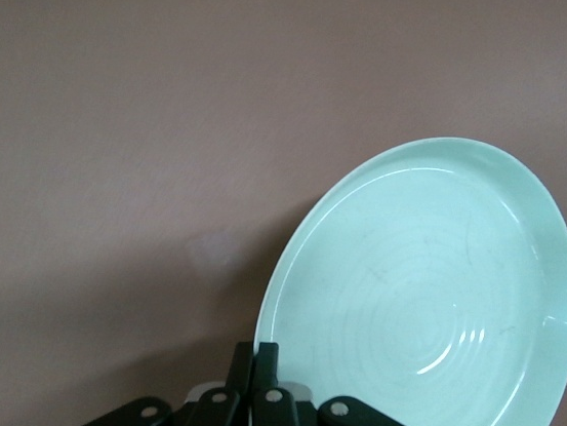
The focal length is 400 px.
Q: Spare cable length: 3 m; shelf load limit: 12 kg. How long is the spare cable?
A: 3 m
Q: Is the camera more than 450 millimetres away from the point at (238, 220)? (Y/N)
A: N
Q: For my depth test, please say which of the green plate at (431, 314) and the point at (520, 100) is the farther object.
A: point at (520, 100)
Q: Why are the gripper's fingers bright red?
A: They aren't red; the gripper's fingers are black.
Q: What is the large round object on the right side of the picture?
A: It is a plate.
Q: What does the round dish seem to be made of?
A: It seems to be made of glazed ceramic, though it could be a glossy plastic.
